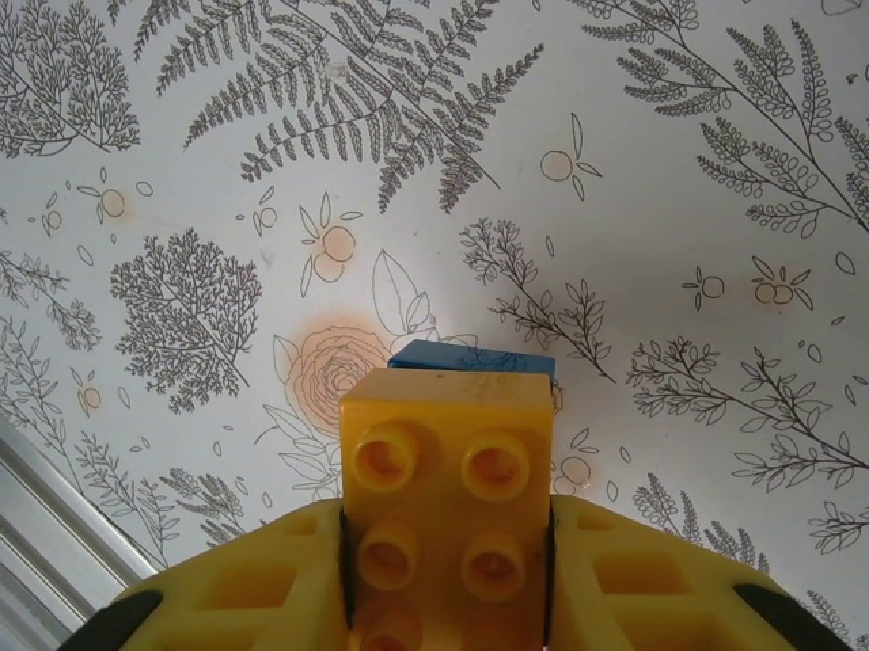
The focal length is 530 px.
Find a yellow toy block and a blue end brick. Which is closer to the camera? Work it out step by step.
Yellow toy block: pixel (444, 448), depth ≈ 7.8 cm
Blue end brick: pixel (421, 353), depth ≈ 11.9 cm
Depths: 7.8 < 11.9
Answer: yellow toy block
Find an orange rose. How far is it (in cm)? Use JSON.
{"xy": [336, 356], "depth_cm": 16.7}
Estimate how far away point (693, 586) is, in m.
0.066
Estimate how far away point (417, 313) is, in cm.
15.9
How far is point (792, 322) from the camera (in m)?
0.136
